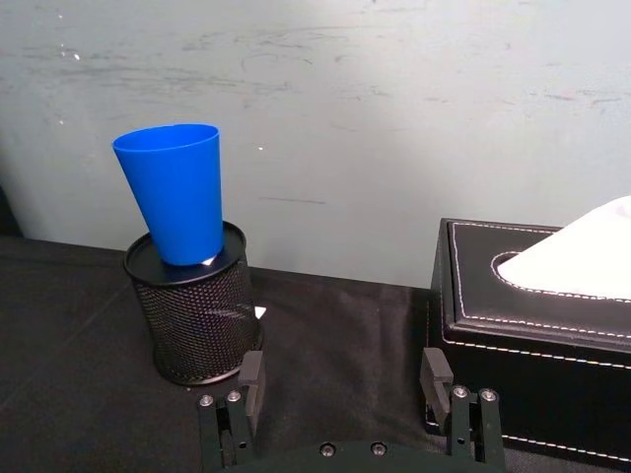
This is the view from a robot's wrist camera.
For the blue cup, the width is 51 mm.
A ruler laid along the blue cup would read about 94 mm.
